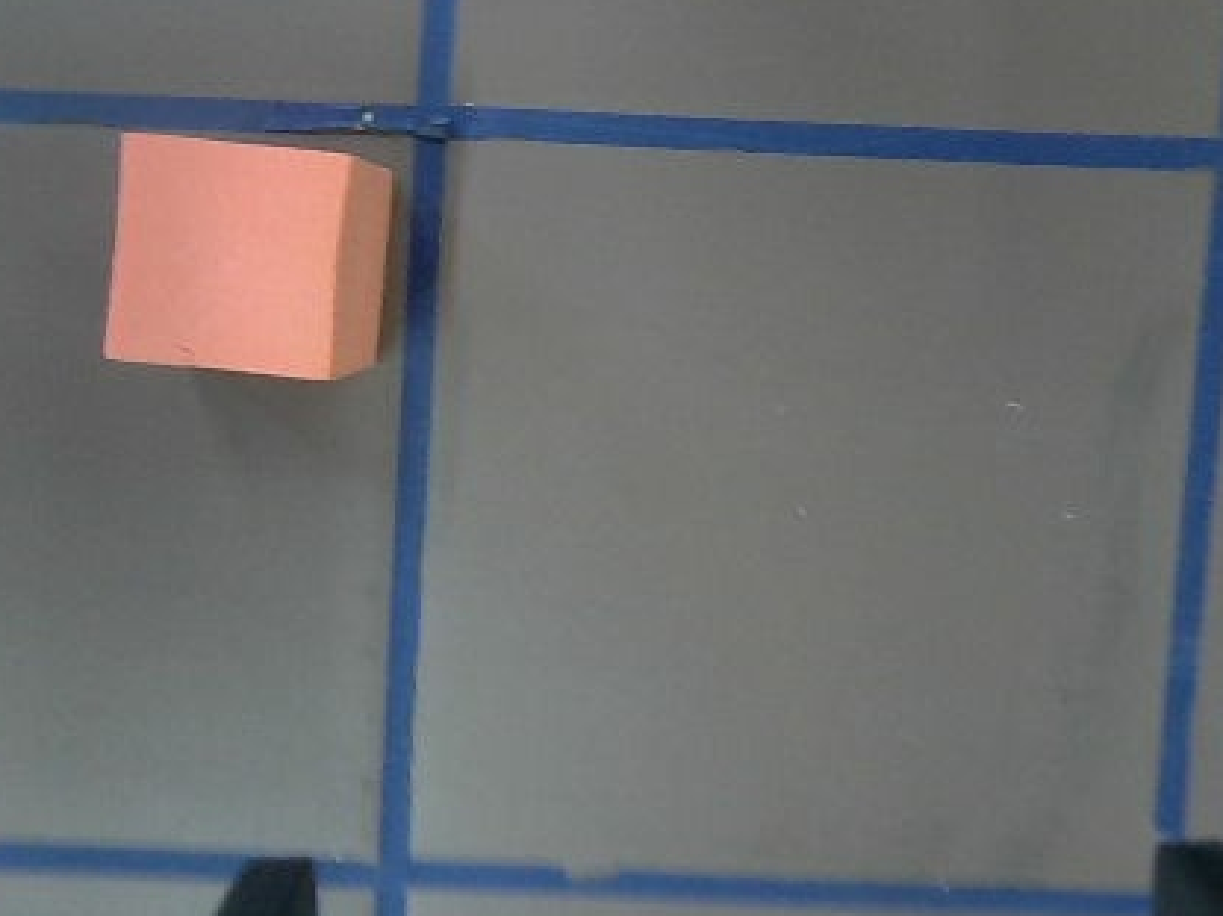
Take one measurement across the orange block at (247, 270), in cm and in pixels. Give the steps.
Real span ≈ 5.9 cm
Endpoints: (238, 369), (259, 146)
Span in pixels = √((259 - 238)² + (369 - 146)²) = 224 px
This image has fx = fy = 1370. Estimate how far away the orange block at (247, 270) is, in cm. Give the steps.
Distance from the camera = focal length · real span / span in pixels = 1370 · 5.9 / 224 = 36.1 cm
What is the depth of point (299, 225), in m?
0.36
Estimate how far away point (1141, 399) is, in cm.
42.1
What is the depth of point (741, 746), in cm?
43.1
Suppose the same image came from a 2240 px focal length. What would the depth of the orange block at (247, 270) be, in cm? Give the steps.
Distance from the camera = focal length · real span / span in pixels = 2240 · 5.9 / 224 = 59.0 cm
